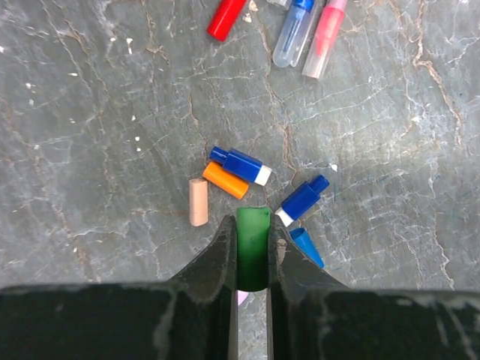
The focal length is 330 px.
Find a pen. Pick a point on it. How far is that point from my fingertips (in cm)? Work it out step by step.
Where the fingertips would meet: at (254, 221), depth ≈ 14.9 cm
Pen: at (298, 20), depth ≈ 18.3 cm
Forward = object depth - fingertip depth = 18.3 - 14.9 = 3.4 cm
Right of the fingertips ≈ 2.5 cm
Down from the fingertips ≈ -10.9 cm
Distance = sqrt(forward^2 + right^2 + down^2) = sqrt(3.4^2 + 2.5^2 + (-10.9)^2) = 11.7 cm
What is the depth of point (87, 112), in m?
0.212
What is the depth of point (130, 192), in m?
0.227
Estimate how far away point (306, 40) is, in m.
0.192
